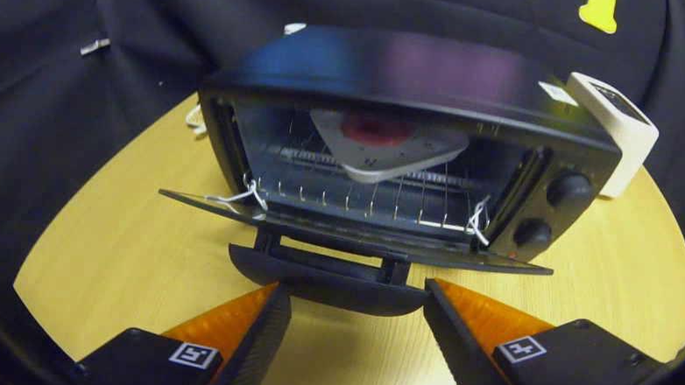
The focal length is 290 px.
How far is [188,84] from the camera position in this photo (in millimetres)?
737

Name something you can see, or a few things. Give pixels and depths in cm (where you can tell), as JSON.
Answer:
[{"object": "black toaster oven", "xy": [403, 79], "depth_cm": 18.2}, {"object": "toaster oven door", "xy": [350, 236]}, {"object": "wire rack", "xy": [350, 197]}, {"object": "pale wooden desk", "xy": [123, 263], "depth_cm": 27.1}, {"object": "small white box", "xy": [617, 136]}]

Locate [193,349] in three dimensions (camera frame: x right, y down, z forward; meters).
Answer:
(-0.049, 0.060, 0.071)

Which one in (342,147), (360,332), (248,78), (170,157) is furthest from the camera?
(170,157)

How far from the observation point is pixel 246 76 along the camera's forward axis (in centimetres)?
18.2

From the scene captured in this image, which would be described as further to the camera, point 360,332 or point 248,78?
point 360,332

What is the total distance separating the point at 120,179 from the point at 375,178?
1.395ft

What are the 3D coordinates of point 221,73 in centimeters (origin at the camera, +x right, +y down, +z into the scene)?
(-9.5, -10.2, 18.9)

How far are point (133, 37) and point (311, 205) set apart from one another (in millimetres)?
846

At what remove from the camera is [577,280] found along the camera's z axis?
0.234 m

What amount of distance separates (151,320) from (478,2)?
901 mm

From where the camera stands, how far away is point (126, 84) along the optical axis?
0.642 metres

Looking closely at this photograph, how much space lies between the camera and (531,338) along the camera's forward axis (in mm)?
67

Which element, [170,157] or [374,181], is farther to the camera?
[170,157]

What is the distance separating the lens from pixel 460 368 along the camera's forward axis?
0.082 m

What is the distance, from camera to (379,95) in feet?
0.526

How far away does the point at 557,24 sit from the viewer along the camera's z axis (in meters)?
0.463

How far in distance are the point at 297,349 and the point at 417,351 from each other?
0.348 ft
